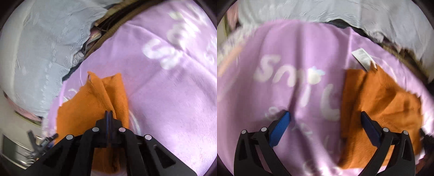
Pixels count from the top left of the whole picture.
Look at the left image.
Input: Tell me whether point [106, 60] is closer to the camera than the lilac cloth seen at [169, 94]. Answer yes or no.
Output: No.
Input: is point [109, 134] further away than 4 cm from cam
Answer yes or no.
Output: Yes.
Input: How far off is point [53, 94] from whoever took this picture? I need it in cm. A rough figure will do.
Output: 64 cm.
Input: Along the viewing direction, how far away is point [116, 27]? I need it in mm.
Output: 323 mm.
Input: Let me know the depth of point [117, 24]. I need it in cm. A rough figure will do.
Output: 31 cm.
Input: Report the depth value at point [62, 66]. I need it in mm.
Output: 488 mm.
